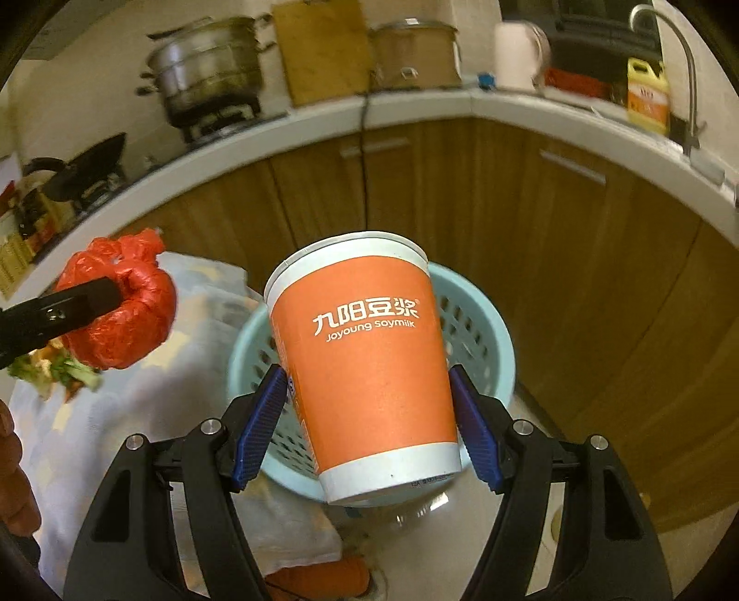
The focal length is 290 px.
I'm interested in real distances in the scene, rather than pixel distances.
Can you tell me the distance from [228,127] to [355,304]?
705 millimetres

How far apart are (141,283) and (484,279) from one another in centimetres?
80.3

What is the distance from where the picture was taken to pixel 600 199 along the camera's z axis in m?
0.329

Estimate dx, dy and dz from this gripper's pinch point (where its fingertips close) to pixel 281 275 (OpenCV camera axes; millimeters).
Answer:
(-45, -49, 8)

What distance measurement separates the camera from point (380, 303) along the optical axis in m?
0.113

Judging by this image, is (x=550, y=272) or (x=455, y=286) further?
(x=550, y=272)

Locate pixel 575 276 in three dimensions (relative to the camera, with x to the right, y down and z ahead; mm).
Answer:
(405, -49, 450)

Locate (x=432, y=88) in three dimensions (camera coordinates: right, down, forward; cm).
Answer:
(18.1, -61.1, 63.7)

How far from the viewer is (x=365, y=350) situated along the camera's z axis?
0.329 ft

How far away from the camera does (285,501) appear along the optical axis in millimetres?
195

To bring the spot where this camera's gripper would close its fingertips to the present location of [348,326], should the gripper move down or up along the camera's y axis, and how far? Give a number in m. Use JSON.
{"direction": "up", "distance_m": 0.027}

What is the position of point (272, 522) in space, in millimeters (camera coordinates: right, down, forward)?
(-78, 179, 169)

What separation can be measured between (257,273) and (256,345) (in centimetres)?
31.0

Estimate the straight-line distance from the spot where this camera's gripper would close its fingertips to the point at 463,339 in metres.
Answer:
0.210

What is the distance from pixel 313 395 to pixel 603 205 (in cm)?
50.5

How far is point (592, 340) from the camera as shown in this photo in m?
0.447

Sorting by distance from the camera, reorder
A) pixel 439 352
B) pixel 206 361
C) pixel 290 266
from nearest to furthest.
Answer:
1. pixel 439 352
2. pixel 290 266
3. pixel 206 361

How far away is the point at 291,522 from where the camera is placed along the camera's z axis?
0.181 m

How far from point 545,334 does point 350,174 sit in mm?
574

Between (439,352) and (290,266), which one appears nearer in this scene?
(439,352)

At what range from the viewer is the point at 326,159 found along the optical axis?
47.5 centimetres

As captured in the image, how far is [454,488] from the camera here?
2.074 ft

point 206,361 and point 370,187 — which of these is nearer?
point 206,361

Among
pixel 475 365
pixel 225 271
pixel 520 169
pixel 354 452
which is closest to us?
pixel 354 452

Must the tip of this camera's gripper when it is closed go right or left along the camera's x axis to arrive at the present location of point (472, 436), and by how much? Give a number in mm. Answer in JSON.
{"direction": "right", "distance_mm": 34}

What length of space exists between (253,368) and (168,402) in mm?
111

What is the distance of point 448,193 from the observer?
633mm
